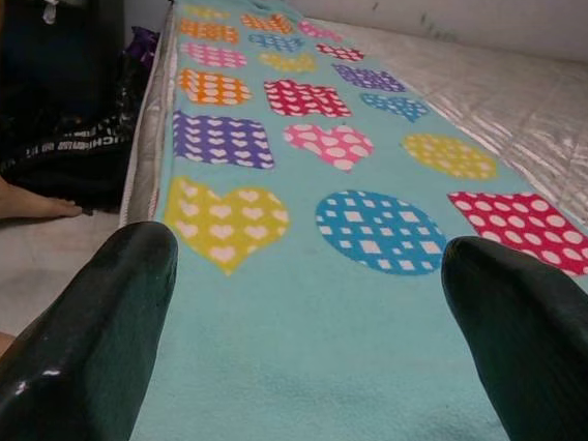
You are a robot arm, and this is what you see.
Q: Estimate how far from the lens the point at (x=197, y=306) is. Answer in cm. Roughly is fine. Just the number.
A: 28
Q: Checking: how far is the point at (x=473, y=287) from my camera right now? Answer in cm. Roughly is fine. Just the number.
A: 9
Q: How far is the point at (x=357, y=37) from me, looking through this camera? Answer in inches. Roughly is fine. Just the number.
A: 47
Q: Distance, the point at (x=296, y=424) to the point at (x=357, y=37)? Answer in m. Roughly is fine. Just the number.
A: 1.16
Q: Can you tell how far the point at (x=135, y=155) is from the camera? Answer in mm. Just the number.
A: 529
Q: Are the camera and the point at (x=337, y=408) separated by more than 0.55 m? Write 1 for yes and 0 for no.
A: 0
